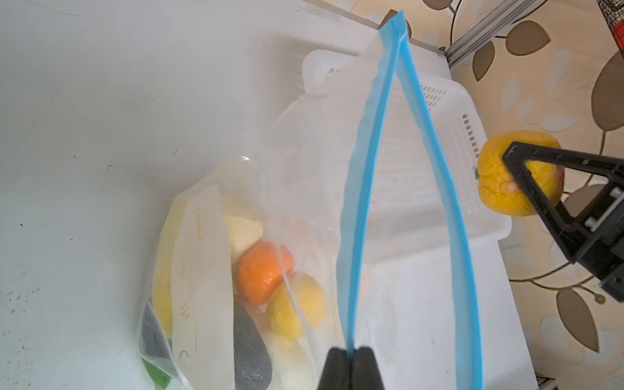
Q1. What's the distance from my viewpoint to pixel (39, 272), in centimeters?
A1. 30.5 cm.

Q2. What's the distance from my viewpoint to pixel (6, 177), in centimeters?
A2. 31.4 cm.

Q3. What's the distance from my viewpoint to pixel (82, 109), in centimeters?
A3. 35.6 cm.

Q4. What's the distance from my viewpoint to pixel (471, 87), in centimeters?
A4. 75.7 cm.

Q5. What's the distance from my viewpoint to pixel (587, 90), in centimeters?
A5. 53.7 cm.

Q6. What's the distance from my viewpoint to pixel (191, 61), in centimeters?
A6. 42.9 cm.

